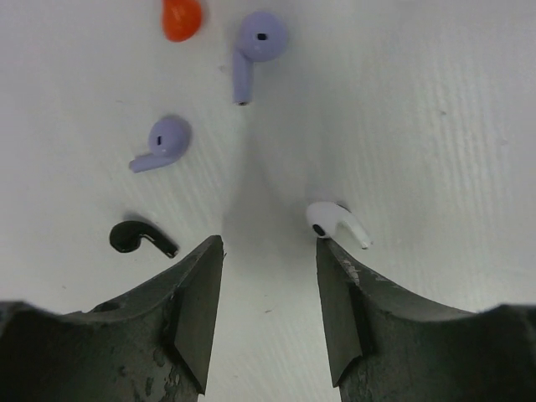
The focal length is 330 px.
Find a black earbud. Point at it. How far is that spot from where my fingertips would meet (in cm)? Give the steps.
Where the fingertips would meet: at (267, 242), depth ~ 14.9 cm
Black earbud: at (127, 234), depth ~ 15.8 cm
Ahead = object depth - fingertip depth = 15.8 - 14.9 = 0.9 cm
Right of the fingertips ~ -6.8 cm
Down from the fingertips ~ -0.3 cm
Straight-line distance = sqrt(ahead**2 + right**2 + down**2) = sqrt(0.9**2 + (-6.8)**2 + (-0.3)**2) = 6.9 cm
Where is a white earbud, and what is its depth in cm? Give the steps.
Location: (327, 215)
Edges: (306, 214), (365, 230)
Size in the image = sqrt((365 - 306)**2 + (230 - 214)**2) = 61 px
Actual size ~ 2.7 cm
Depth = focal length * actual size / size in the image = 330 * 2.7 / 61 = 14.6 cm
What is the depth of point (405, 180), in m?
0.131
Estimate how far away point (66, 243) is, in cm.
17.9
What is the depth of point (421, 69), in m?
0.113
